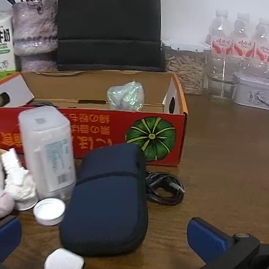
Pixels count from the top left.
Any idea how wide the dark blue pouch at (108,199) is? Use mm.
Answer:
67 mm
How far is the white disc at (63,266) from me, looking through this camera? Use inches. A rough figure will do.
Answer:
7 in
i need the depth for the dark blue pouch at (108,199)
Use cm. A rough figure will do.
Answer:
21 cm
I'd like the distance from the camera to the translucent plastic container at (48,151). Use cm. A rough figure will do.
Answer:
23 cm
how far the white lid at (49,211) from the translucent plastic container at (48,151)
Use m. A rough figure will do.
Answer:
0.06 m
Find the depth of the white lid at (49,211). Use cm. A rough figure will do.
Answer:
23 cm
